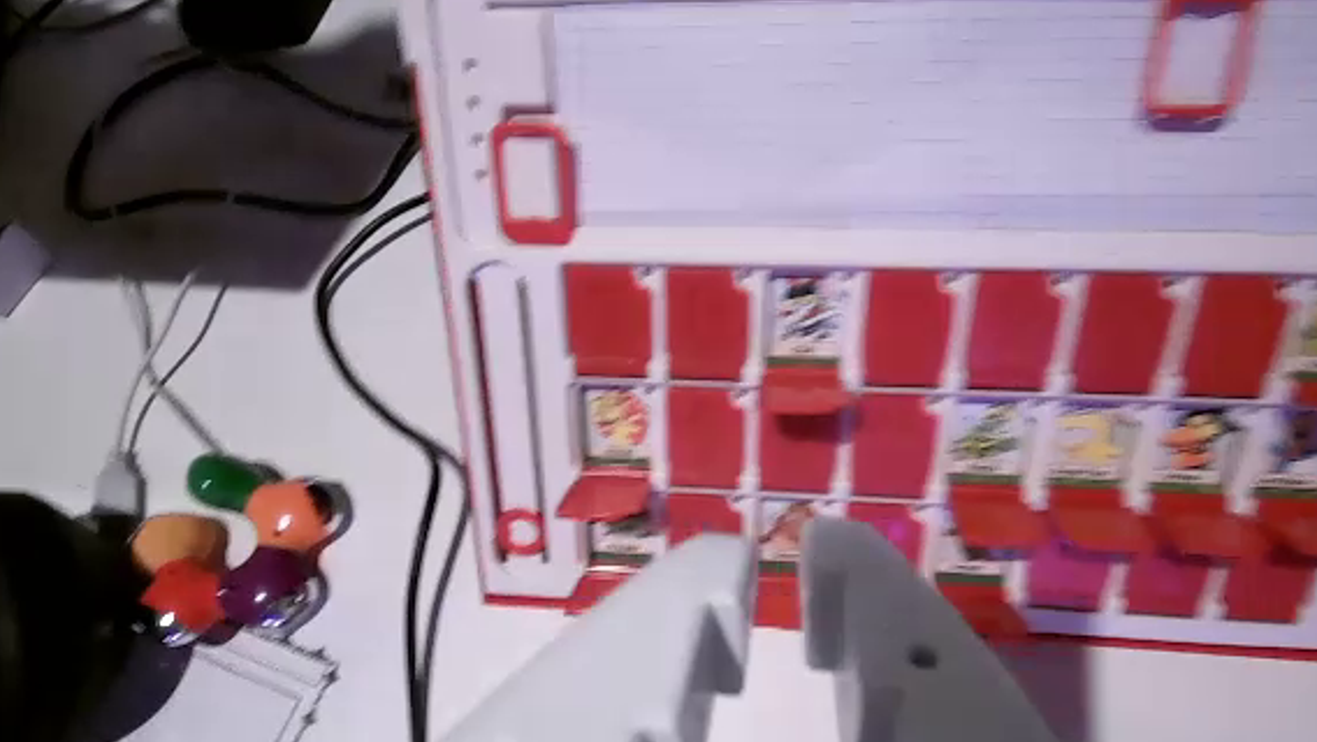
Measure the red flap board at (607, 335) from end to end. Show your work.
Actual span ≈ 3.5 cm
Edges: (607, 265), (607, 374)
Span in the image = 374 − 265 = 109 px
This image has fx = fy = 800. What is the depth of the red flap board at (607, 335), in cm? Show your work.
Depth = focal length × actual span / span in the image = 800 × 3.5 / 109 = 25.7 cm
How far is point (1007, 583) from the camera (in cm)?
28.2
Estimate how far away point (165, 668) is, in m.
0.317
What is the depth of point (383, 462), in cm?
34.5
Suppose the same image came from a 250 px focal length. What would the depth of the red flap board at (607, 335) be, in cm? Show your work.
Depth = focal length × actual span / span in the image = 250 × 3.5 / 109 = 8.0 cm
